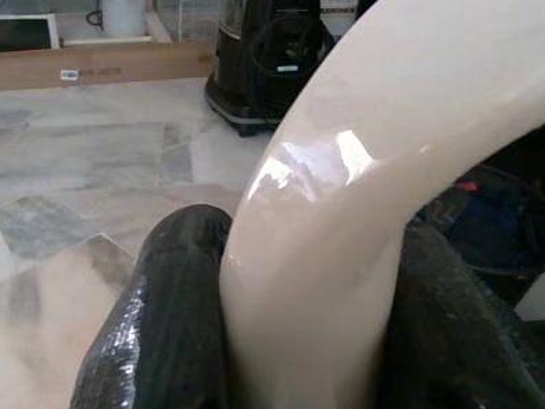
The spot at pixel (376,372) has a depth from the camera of 7 centimeters.
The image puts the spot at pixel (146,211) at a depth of 121 centimeters.
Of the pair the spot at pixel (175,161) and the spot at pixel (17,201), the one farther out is the spot at pixel (175,161).
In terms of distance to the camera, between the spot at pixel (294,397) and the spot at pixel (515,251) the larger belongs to the spot at pixel (515,251).
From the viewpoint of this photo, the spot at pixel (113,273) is 105 centimeters away.
